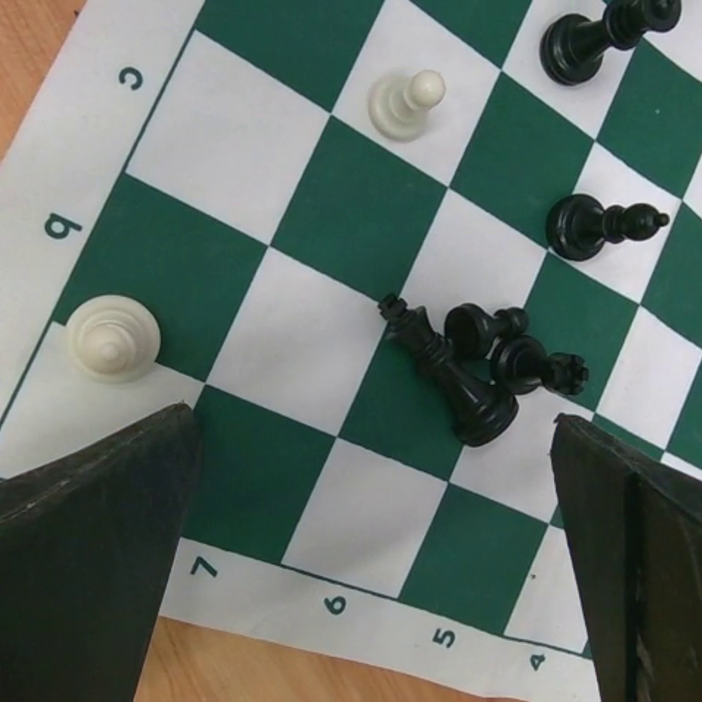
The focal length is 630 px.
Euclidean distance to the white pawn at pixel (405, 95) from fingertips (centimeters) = 7.8
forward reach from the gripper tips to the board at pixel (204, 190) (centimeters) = 4.1
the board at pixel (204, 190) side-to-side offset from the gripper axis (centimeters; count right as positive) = -4.0
